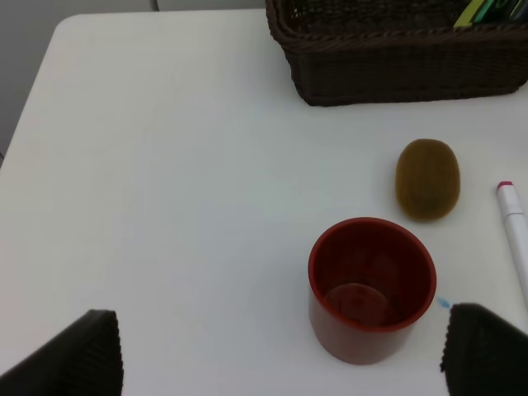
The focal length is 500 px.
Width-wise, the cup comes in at 0.078 m.
